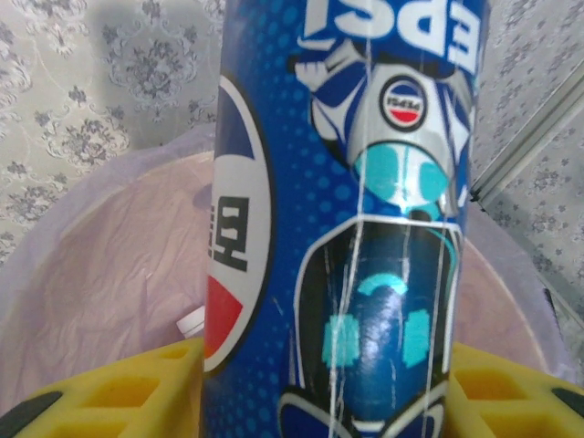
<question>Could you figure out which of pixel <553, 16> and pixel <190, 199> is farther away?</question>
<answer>pixel <553, 16></answer>
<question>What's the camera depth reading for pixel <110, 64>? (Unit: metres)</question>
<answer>0.262</answer>
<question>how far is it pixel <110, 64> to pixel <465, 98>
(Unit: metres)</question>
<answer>0.278</answer>
